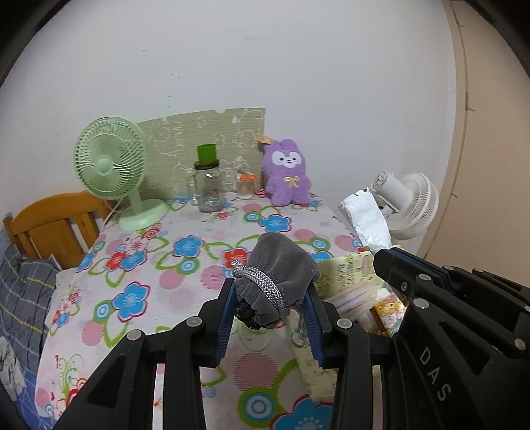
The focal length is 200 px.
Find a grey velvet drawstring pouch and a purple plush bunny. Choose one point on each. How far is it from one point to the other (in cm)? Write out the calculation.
Grey velvet drawstring pouch: pixel (288, 268), depth ≈ 11.5 cm
Purple plush bunny: pixel (284, 163), depth ≈ 57.2 cm
Difference in the image plane ≈ 22.2 cm
Depth difference = 57.2 - 11.5 = 45.7 cm
Straight-line distance = √(difference in the image plane² + depth difference²) = √(22.2² + 45.7²) = 50.8 cm
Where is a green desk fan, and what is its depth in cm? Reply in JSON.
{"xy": [109, 152], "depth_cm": 32.7}
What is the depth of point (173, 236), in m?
0.466
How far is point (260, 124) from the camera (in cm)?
58.8
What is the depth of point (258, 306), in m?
0.102
